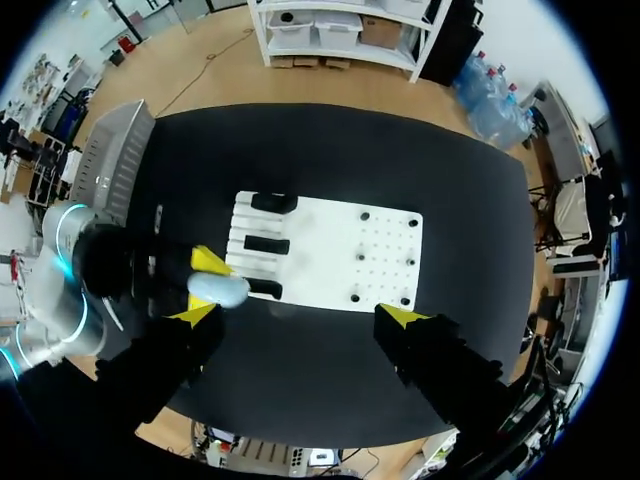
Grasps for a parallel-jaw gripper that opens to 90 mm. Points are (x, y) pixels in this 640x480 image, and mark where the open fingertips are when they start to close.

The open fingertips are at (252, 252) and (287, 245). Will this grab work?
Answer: No

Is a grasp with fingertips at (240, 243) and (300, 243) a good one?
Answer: Yes

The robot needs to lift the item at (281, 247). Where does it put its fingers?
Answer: [[267, 260], [271, 231]]

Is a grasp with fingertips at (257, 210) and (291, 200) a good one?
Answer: No

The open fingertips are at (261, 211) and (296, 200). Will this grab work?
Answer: No

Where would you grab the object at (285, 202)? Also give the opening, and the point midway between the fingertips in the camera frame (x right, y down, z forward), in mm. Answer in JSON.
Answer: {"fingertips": [[273, 221], [279, 190]], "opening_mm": 47, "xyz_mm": [-44, -40, 302]}

